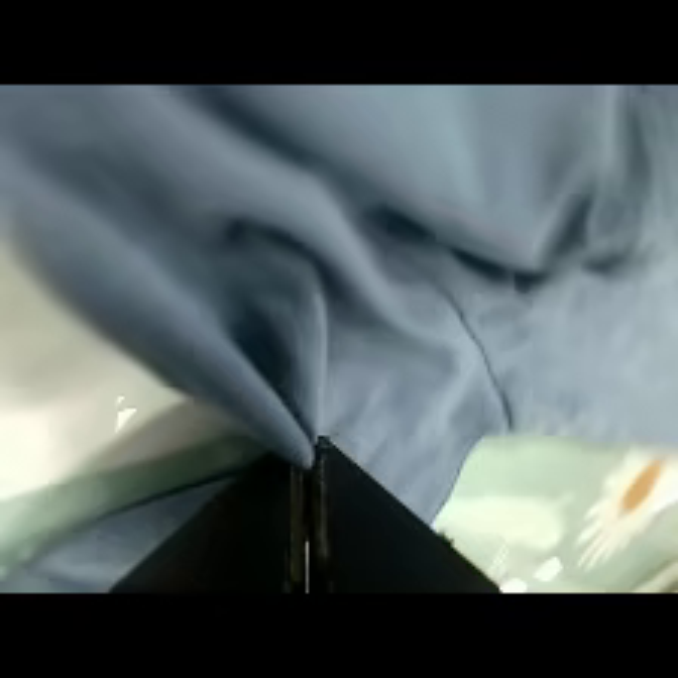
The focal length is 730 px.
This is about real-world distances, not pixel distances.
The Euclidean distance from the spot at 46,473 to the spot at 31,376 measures 2.6 cm.
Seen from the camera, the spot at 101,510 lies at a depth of 17.4 cm.
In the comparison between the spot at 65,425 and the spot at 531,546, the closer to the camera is the spot at 65,425.
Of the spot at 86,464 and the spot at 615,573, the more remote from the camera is the spot at 615,573.
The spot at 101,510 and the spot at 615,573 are 39.6 cm apart.
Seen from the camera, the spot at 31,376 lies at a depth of 14.6 cm.
